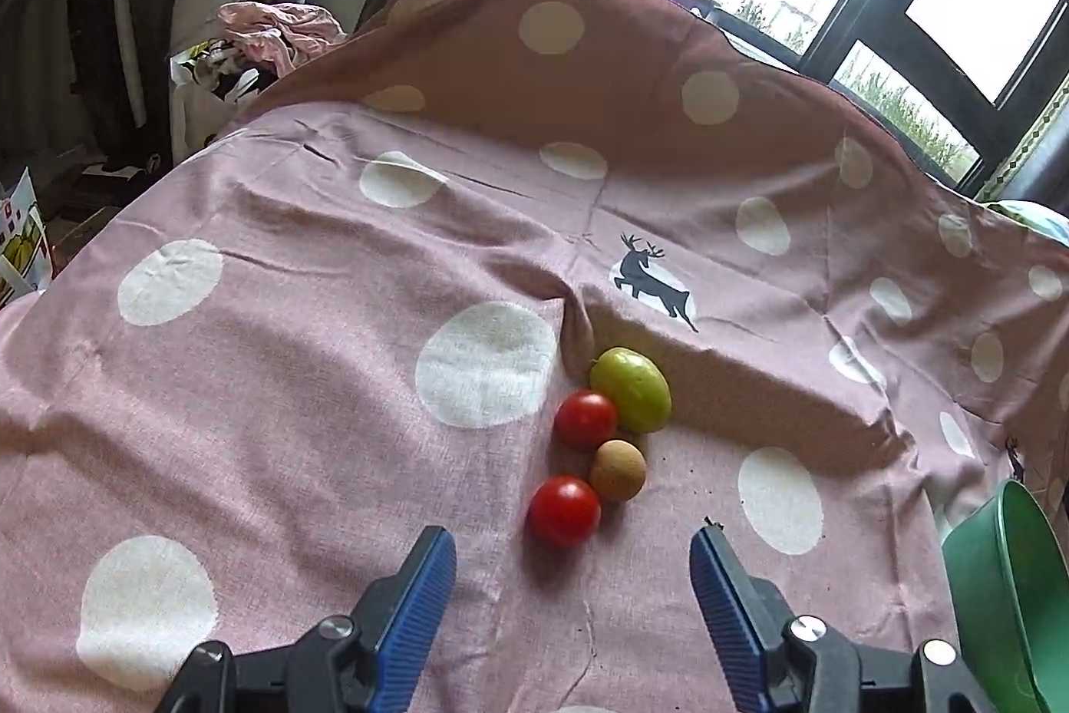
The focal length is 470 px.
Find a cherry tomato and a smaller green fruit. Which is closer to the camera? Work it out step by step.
Cherry tomato: pixel (563, 512), depth ≈ 17.8 cm
Smaller green fruit: pixel (627, 377), depth ≈ 22.4 cm
Depths: 17.8 < 22.4
Closer to the camera: cherry tomato
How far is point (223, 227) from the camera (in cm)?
20.9
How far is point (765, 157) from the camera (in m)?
0.432
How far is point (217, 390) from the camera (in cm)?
16.4
